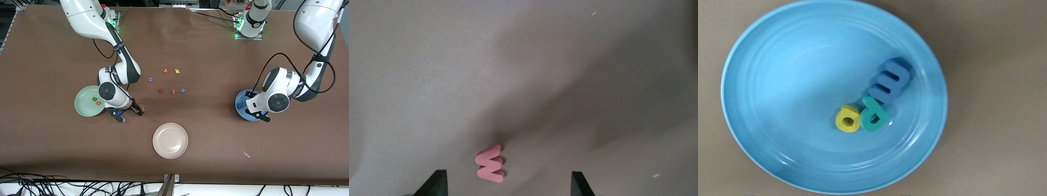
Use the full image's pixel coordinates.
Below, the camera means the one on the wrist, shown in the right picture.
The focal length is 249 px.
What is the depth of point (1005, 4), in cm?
19.3
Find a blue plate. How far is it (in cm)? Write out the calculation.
Location: (778, 80)
Edges: (721, 96), (947, 96)
Size in pixels = 947 - 721 = 226 px
Physical size: about 19.2 cm
Depth = focal length * physical size / size in pixels = 249 * 19.2 / 226 = 21.2 cm
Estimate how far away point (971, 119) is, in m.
0.25
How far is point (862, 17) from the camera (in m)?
0.19
